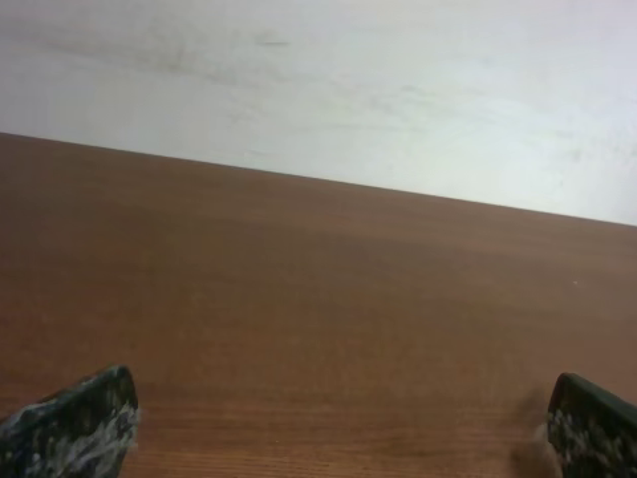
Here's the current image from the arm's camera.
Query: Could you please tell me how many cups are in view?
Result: There are no cups in view.
Query: Who is nearer to the camera, the point at [141, 45] or the point at [51, 357]?
Result: the point at [51, 357]
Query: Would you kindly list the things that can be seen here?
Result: Brown wood-like surface, white area behind it, two dark speckled gripper tips
Query: Relative to the camera, is the white wall seen at [364, 92] nearer than the point at [272, 248]? Yes or no?
Result: no
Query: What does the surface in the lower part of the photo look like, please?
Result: Smooth, brown and wood-like
Query: How much distance separates the camera from the point at [344, 306] (m)?
Result: 0.392 m
